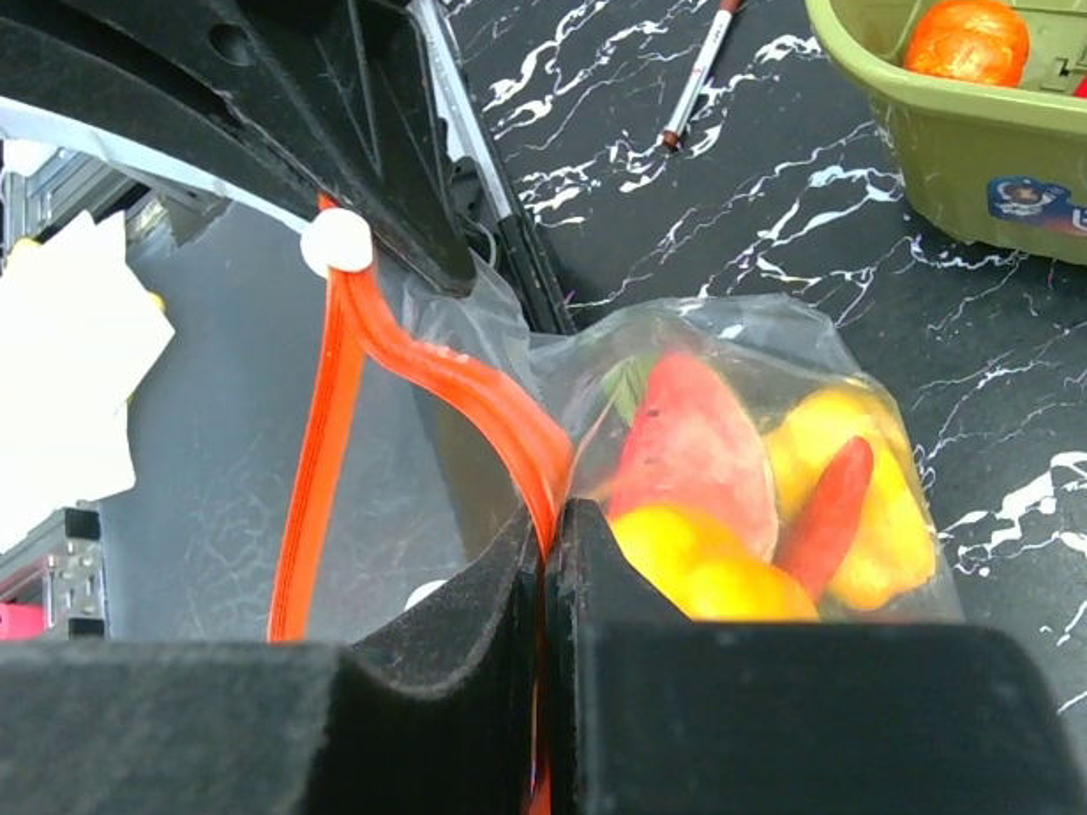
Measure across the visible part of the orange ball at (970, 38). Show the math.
Physical size: about 5.0 cm
Edges: (914, 29), (1029, 48)
Apparent size = sqrt((1029 - 914)^2 + (48 - 29)^2) = 117 px
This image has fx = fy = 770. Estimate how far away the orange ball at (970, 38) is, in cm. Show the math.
Depth = focal length * physical size / apparent size = 770 * 5.0 / 117 = 32.9 cm
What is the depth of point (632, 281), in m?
0.505
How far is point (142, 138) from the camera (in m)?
0.178
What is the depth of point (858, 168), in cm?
45.2
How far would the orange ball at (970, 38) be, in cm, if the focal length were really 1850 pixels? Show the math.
Depth = focal length * physical size / apparent size = 1850 * 5.0 / 117 = 79.1 cm
